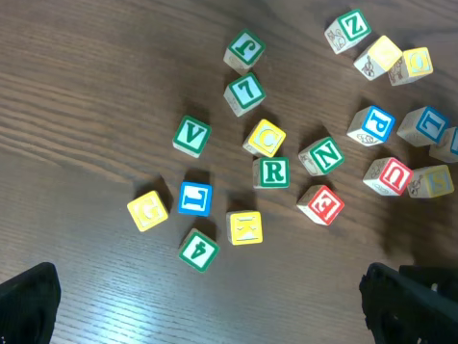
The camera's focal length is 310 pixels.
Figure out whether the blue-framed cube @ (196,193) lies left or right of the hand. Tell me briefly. For the blue-framed cube @ (196,193), it's left.
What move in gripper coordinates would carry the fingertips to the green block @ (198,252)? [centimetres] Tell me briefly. Move 0.9 cm left, 13.0 cm down and 16.5 cm forward.
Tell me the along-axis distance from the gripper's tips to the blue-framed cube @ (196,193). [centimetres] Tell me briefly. 19.3 cm along the approach axis.
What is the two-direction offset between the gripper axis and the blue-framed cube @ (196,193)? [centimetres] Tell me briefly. You'd move 1.1 cm left and 8.1 cm down.
